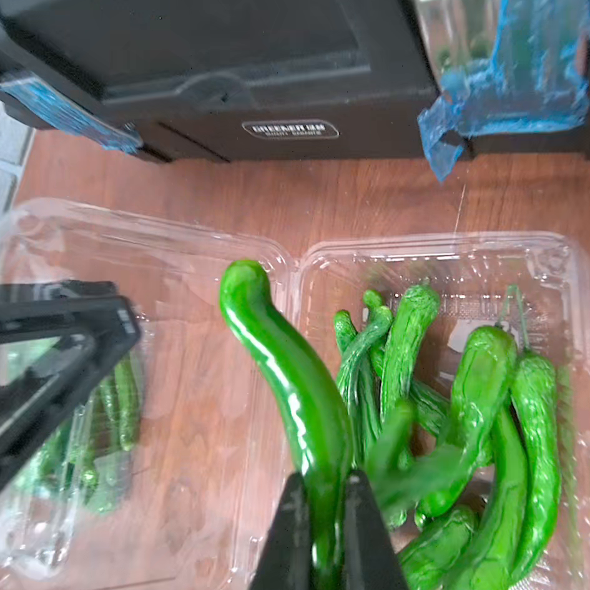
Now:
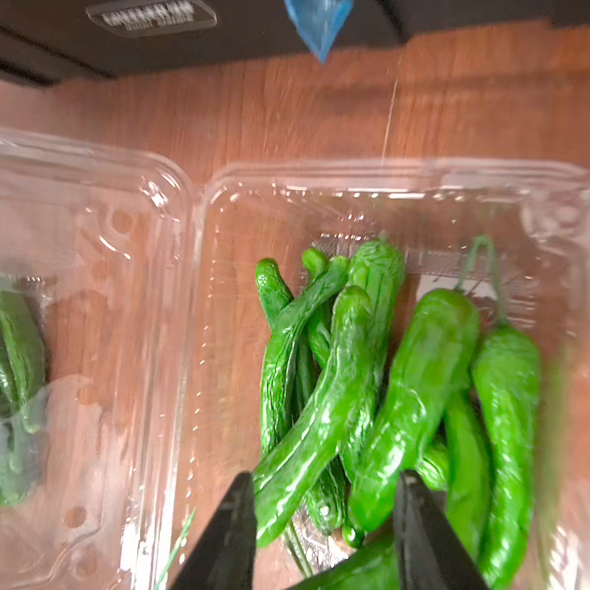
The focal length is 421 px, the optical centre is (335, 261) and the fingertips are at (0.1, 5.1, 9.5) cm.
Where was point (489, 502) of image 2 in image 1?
[529, 488]
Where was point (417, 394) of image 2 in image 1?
[476, 405]
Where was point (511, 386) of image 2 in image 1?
[542, 394]
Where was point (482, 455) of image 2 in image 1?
[521, 451]
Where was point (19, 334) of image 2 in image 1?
[125, 363]
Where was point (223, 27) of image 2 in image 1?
[339, 139]
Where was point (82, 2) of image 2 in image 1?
[244, 119]
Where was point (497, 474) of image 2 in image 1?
[535, 465]
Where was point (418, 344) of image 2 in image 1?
[472, 368]
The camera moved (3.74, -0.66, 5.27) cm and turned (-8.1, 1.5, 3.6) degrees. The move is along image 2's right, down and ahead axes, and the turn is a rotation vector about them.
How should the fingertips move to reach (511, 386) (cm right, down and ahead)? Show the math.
In image 1: (542, 394)
Lens distortion: small, but non-square pixels can throw off triangulation
Depth by eye ≈ 12.9 cm
Right of the camera ≈ 5.4 cm
Down from the camera ≈ 3.6 cm
From the fingertips = (right, down, depth) - fingertips = (5.4, 3.6, 12.9) - (0.1, 5.1, 9.5) = (5.3, -1.5, 3.4) cm
Would the fingertips close on that exact spot? no
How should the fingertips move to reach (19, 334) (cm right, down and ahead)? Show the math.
In image 1: (125, 363)
Lens distortion: small
Corrected for the turn = (125, 363) rotated by (8.1, -1.5, -3.6) degrees = (122, 316)
Shift in x = 122 - 19 = 103 px
Pixels from centre = 122 - 335 = -213 px
Depth = (focal length × move right - pixels from centre × move ahead) / shift = (421 × 3.74 - (-213) × 5.27) / 103 = (1574.54 - (-1122.51)) / 103 = 2697.05 / 103 = 26.2 cm
Right of the camera ≈ -19.7 cm
Down from the camera ≈ 4.3 cm
From the fingertips = (right, down, depth) - fingertips = (-19.7, 4.3, 26.2) - (0.1, 5.1, 9.5) = (-19.8, -0.8, 16.7) cm
Would the fingertips close on that exact spot? no
